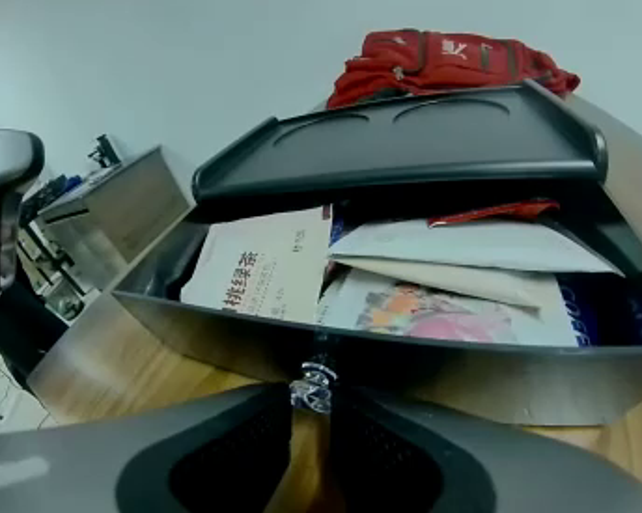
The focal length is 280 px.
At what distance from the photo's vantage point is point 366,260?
138 millimetres

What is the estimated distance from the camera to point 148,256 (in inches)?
6.24

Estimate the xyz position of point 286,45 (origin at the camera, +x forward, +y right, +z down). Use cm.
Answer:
(78.6, -10.9, -68.5)

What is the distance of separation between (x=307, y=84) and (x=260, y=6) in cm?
30.3

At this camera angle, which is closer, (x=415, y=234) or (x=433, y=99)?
(x=415, y=234)

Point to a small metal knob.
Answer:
(314, 383)

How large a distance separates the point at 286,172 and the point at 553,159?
0.148m

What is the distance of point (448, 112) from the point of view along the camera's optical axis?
18.4 cm

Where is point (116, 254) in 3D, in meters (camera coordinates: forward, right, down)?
(1.138, -0.946, -0.007)

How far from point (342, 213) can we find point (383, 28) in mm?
833

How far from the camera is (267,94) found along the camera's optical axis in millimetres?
922

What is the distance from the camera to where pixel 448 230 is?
0.428 feet

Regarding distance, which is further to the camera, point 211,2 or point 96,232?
point 96,232

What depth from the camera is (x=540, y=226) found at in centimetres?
11.6

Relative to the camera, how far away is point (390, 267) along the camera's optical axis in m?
0.134

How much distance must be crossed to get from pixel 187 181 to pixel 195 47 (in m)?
0.667

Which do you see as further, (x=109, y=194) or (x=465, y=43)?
(x=109, y=194)

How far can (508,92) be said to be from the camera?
18.7cm
